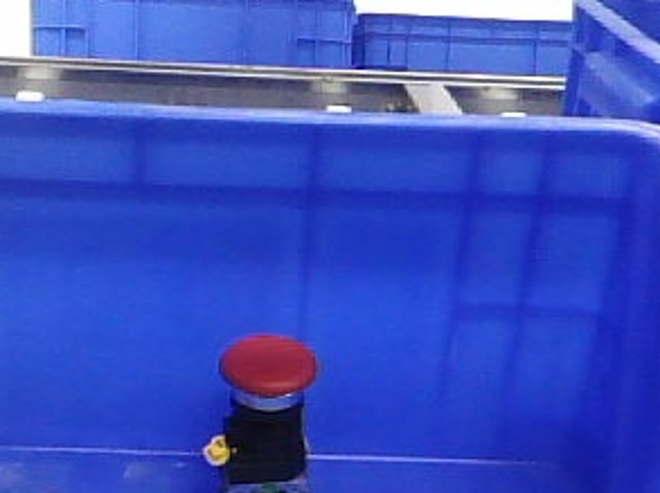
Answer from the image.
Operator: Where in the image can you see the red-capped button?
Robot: x=266, y=399
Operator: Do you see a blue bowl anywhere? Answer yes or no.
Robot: No.
